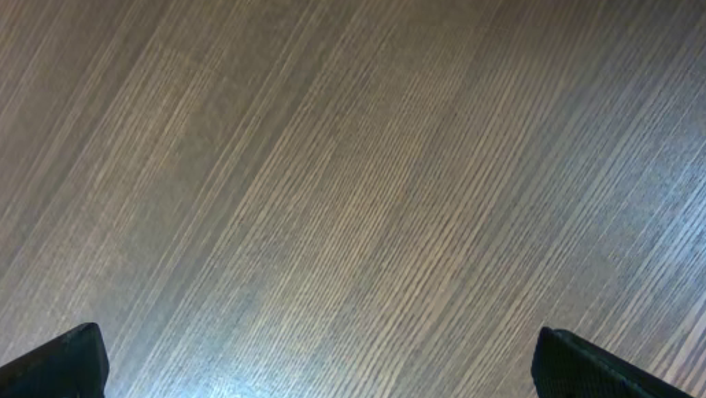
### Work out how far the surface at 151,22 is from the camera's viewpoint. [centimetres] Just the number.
30.3

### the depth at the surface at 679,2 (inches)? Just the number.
10.1

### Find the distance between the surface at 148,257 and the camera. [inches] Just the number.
11.7

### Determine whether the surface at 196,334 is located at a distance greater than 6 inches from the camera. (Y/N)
Y

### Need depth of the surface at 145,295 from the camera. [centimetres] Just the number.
29.6

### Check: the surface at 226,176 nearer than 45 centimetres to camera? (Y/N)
Y

